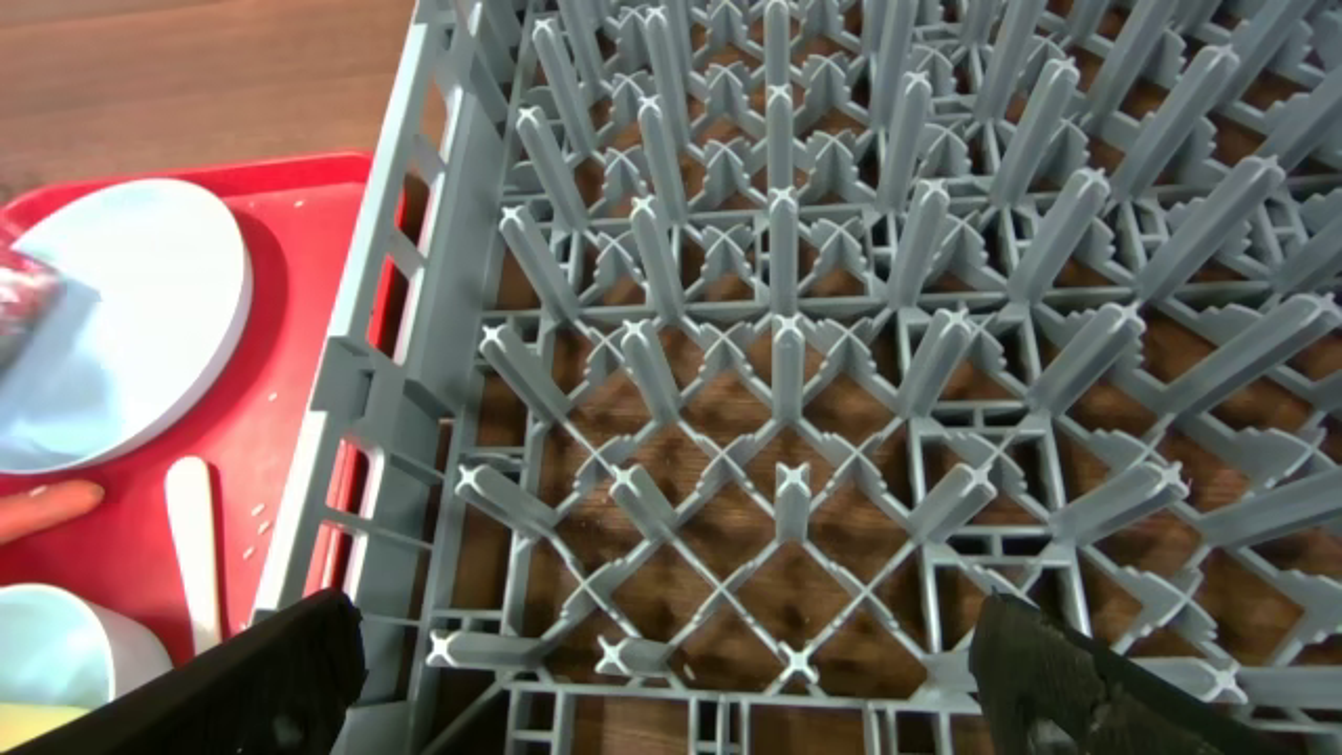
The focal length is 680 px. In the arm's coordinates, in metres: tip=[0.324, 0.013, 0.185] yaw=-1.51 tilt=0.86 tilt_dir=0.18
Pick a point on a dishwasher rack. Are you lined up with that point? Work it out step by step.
Dishwasher rack: at (839, 317)
Spot straight below the gripper: (730, 663)
Error right in the picture ≈ 0.056 m
Error up in the picture ≈ 0.149 m
Picture right, in the arm's axes = (cos(yaw), sin(yaw)) = (cos(-1.51), sin(-1.51)) = (0.061, -0.998)
Picture up, in the arm's axes = (-sin(yaw), cos(yaw)) = (0.998, 0.061)
Move = error right * picture right + error up * picture up = 0.056 * (0.061, -0.998) + 0.149 * (0.998, 0.061) = (0.152, -0.047) m
Target = tip + move = (0.324, 0.013) + (0.152, -0.047) = (0.476, -0.034) m
Distance to move = sqrt(0.152^2 + (-0.047)^2) = 0.159 m
Lined up (within 0.02 m)? 0.159 >= 0.02, so no
